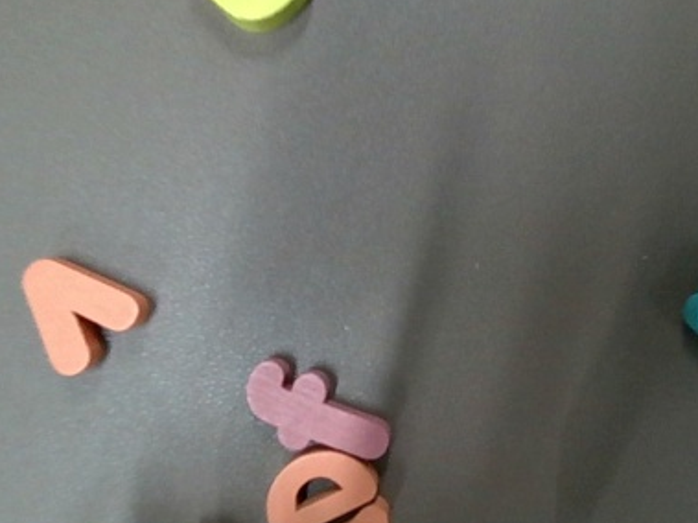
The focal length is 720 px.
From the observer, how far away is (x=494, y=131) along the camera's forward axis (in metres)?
0.16

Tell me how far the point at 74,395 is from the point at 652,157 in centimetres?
14.3

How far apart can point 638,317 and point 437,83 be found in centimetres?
7.1

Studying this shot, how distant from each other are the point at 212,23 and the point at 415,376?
9.2 cm

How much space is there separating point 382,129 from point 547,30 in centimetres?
4.5

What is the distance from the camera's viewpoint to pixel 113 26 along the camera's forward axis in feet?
0.55

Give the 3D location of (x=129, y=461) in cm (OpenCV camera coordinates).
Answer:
(-4.9, 4.5, 16.3)

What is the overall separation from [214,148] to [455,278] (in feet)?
0.20

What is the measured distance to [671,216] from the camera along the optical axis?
0.524 feet

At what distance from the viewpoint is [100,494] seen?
16.3 centimetres

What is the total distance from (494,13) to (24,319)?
127 mm

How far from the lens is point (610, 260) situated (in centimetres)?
16.0

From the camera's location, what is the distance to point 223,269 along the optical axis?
0.539ft

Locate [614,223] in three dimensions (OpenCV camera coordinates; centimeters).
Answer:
(6.1, -0.9, 16.0)

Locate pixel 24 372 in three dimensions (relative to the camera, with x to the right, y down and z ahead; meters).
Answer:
(-0.072, 0.025, 0.166)

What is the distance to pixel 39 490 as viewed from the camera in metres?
0.16

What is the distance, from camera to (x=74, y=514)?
16.4cm

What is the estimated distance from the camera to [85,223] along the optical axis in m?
0.17
